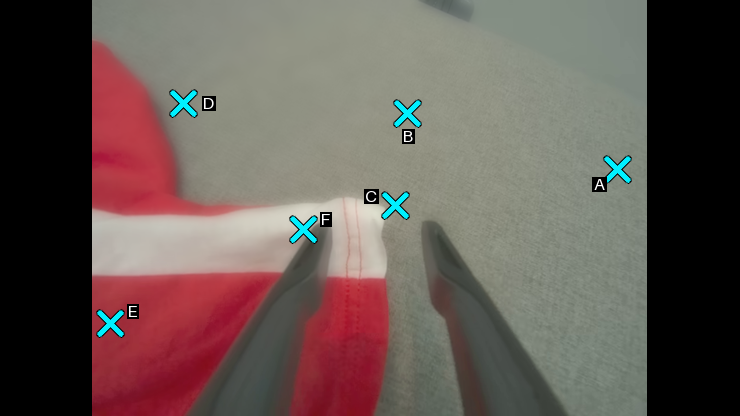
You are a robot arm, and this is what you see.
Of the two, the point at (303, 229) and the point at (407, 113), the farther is the point at (407, 113).
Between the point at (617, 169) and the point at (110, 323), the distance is 268 mm.
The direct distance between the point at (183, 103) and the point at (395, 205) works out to 127 mm.
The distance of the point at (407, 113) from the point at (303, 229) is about 99 mm.
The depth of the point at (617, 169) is 181 mm.
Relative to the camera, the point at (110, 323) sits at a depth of 88 mm.
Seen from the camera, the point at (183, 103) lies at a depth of 150 mm.
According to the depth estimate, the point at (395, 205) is 143 mm from the camera.
